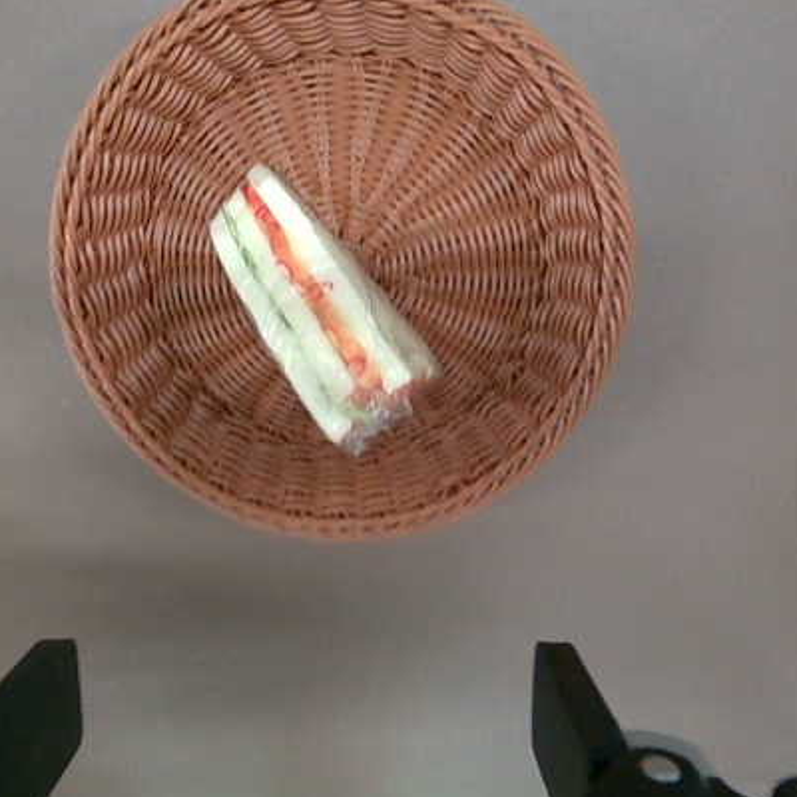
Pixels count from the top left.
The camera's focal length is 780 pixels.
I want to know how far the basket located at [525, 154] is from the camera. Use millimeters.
From the viewpoint of this photo, the basket located at [525, 154] is 401 millimeters away.
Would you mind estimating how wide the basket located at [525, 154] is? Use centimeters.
The span of the basket located at [525, 154] from edge to edge is 28.5 centimeters.
